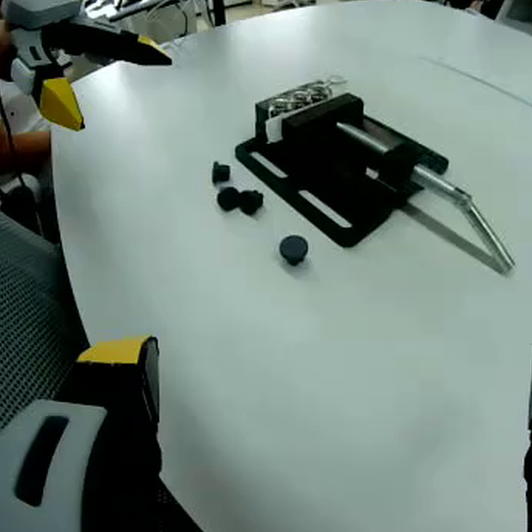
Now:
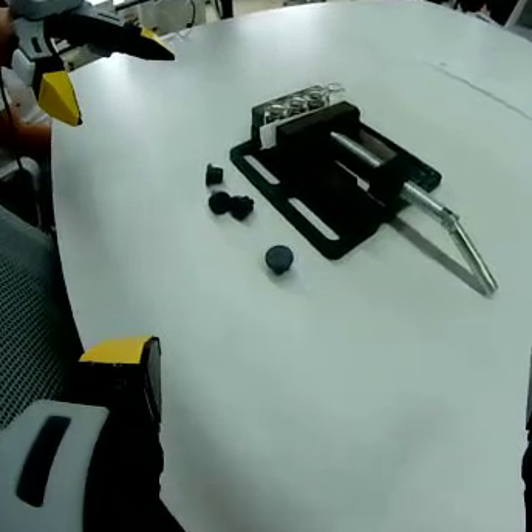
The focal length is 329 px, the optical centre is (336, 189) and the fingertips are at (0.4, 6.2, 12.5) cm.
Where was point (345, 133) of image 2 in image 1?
[350, 123]
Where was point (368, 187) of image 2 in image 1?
[377, 175]
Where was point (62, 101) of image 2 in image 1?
[64, 105]
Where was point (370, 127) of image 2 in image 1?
[373, 118]
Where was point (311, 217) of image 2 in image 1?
[322, 207]
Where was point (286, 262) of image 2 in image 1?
[301, 252]
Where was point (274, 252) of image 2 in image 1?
[288, 243]
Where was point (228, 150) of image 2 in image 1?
[233, 148]
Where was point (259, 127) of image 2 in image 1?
[264, 122]
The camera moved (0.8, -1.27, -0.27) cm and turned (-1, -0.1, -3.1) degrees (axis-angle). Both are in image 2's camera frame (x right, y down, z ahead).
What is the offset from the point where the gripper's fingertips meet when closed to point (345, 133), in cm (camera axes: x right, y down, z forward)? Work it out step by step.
In image 1: (350, 123)
Lens distortion: small
Without the rotation = (350, 123) rotated by (1, 0.1, 3.1) degrees = (354, 118)
Parallax in y = 118 - 133 = -15 px
Pixels from centre = 118 - 189 = -71 px
Depth = (focal length · move down - pixels from centre · move ahead) / parallax = (329 · (-1.27) - (-71) · (-0.27)) / (-15) = (-417.83 - 19.17) / (-15) = -437 / (-15) = 29.1 cm
Right of the camera = (x - centre x) · depth / focal length = (345 - 336) · 29.1 / 329 = 0.8 cm
Down from the camera = (y - centre y) · depth / focal length = (133 - 189) · 29.1 / 329 = -5.0 cm
Offset = (right, down, depth) - fingertips = (0.8, -5.0, 29.1) - (0.4, 6.2, 12.5) = (0.4, -11.2, 16.6) cm
Would closing now pinch that exact spot? no
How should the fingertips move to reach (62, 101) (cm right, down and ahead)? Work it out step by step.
In image 1: (64, 105)
Lens distortion: too large to triangulate
Depth by eye ≈ 16.3 cm
Right of the camera ≈ -19.0 cm
Down from the camera ≈ -6.1 cm
Offset = (right, down, depth) - fingertips = (-19.0, -6.1, 16.3) - (0.4, 6.2, 12.5) = (-19.4, -12.3, 3.8) cm
Would closing now pinch that exact spot? no
